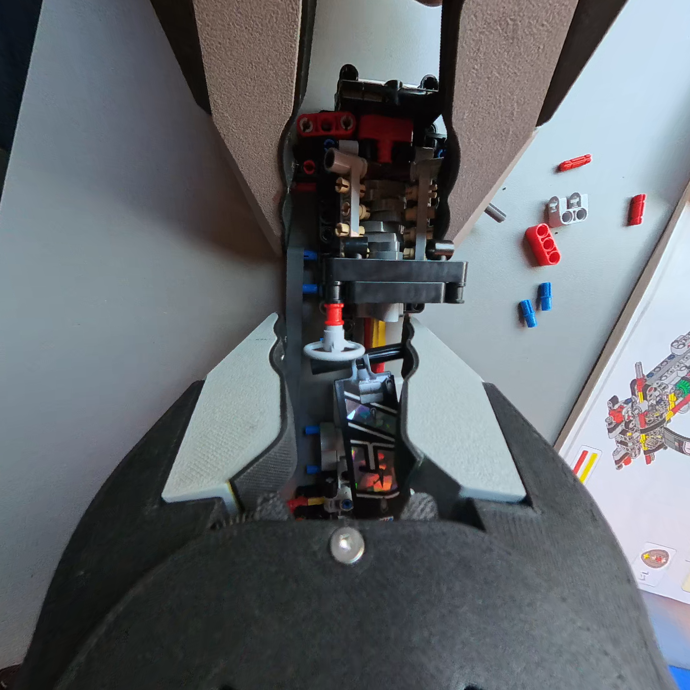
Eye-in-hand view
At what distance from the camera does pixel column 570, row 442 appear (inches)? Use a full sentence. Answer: Along the camera's viewing axis, pixel column 570, row 442 is 7.2 in out.
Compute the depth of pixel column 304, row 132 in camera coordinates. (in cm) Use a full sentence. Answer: The range from the camera to pixel column 304, row 132 is 11.3 cm.
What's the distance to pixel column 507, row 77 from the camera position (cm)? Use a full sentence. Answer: Measured from the camera, pixel column 507, row 77 is 7.3 cm away.
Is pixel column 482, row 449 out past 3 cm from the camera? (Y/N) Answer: Y
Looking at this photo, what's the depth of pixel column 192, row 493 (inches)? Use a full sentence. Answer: Pixel column 192, row 493 is at a depth of 2.4 in.
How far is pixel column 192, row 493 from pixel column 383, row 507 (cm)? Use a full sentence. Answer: Pixel column 192, row 493 and pixel column 383, row 507 sit about 8.0 cm from each other.
